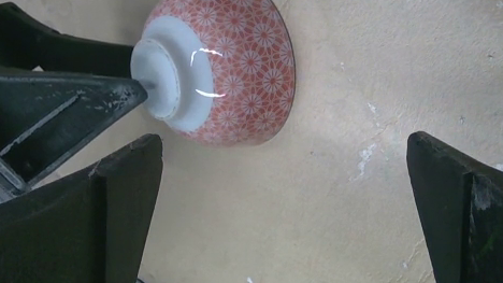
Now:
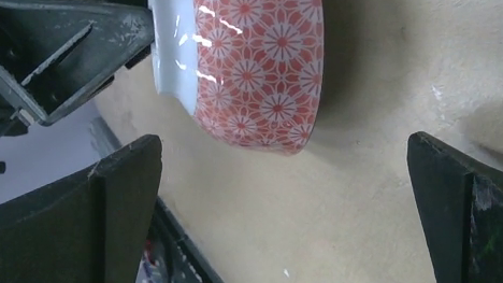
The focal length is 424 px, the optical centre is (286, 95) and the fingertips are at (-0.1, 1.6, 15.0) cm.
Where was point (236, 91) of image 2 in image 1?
[242, 114]
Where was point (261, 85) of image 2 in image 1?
[259, 108]
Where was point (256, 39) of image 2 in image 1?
[258, 81]
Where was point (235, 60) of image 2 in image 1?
[245, 96]
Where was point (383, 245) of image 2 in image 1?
[338, 232]
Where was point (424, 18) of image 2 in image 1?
[358, 56]
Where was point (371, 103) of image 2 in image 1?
[321, 121]
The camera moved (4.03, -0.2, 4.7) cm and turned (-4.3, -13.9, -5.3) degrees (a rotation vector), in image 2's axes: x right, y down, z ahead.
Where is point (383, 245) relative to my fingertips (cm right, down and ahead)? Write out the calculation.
Same point in image 1: (338, 232)
Lens distortion: small
With the camera's turn undone = (338, 232) rotated by (4.3, 13.9, 5.3) degrees = (433, 214)
Parallax in x = 433 - 383 = 50 px
Pixels from centre = 433 - 286 = 147 px
Depth = (focal length * move right - pixels from centre * move ahead) / parallax = (424 * 4.03 - 147 * 4.7) / 50 = (1708.72 - 690.9) / 50 = 1017.82 / 50 = 20.4 cm
Right of the camera = (x - centre x) * depth / focal length = (383 - 286) * 20.4 / 424 = 4.7 cm
Down from the camera = (y - centre y) * depth / focal length = (245 - 95) * 20.4 / 424 = 7.2 cm
Offset = (right, down, depth) - fingertips = (4.7, 7.2, 20.4) - (-0.1, 1.6, 15.0) = (4.8, 5.6, 5.4) cm
Between the fingers? no
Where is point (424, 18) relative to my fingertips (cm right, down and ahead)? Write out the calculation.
Same point in image 1: (358, 56)
Lens distortion: small
With the camera's turn undone = (358, 56) rotated by (4.3, 13.9, 5.3) degrees = (477, 32)
Parallax in x = 477 - 424 = 53 px
Pixels from centre = 477 - 286 = 191 px
Depth = (focal length * move right - pixels from centre * move ahead) / parallax = (424 * 4.03 - 191 * 4.7) / 53 = (1708.72 - 897.7) / 53 = 811.02 / 53 = 15.3 cm
Right of the camera = (x - centre x) * depth / focal length = (424 - 286) * 15.3 / 424 = 5.0 cm
Down from the camera = (y - centre y) * depth / focal length = (18 - 95) * 15.3 / 424 = -2.8 cm
Offset = (right, down, depth) - fingertips = (5.0, -2.8, 15.3) - (-0.1, 1.6, 15.0) = (5.1, -4.4, 0.3) cm
Between the fingers? no
